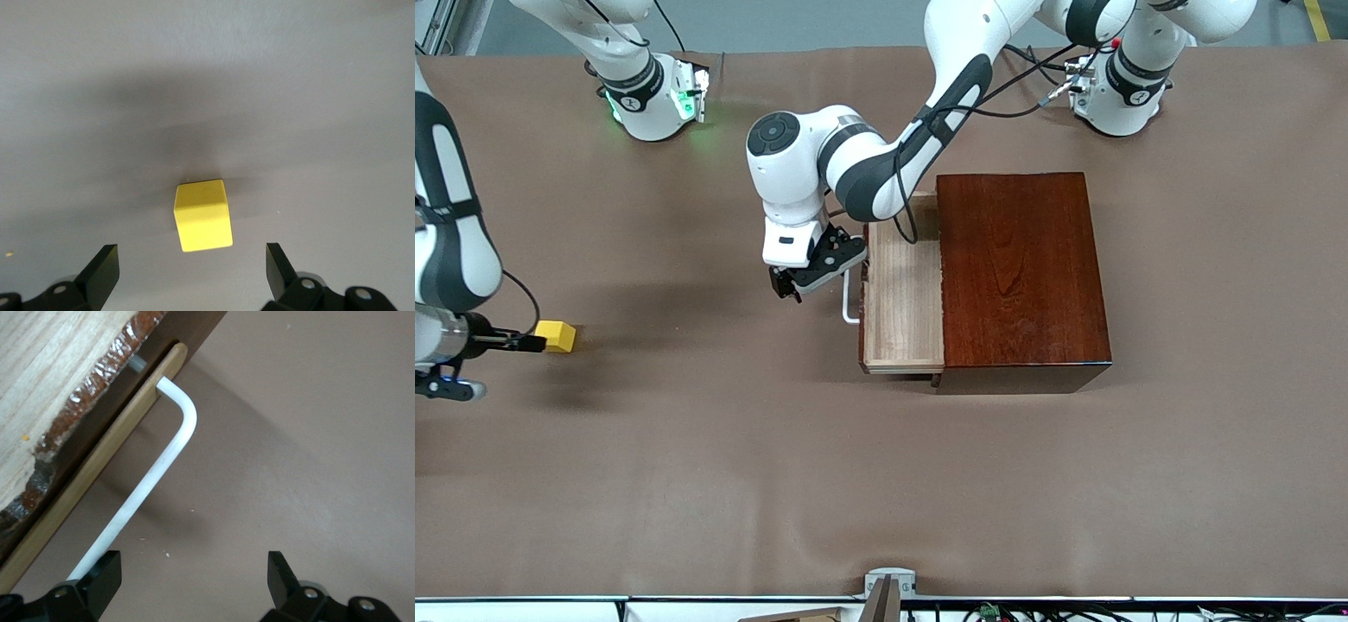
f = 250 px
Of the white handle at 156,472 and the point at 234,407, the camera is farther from the point at 234,407.
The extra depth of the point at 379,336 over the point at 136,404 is 18.0 cm.
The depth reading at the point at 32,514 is 10.4 cm.
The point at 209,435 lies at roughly 27.9 cm from the camera.
